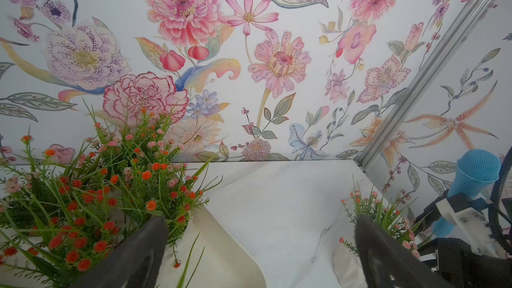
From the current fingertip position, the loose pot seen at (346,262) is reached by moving 16.6cm right, 32.0cm down and 15.5cm forward.
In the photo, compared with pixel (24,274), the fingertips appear higher.
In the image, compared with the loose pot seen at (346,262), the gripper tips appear higher.
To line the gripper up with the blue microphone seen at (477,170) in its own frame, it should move 35.4cm right and 12.7cm down.
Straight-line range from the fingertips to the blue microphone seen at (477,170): 41.8cm.
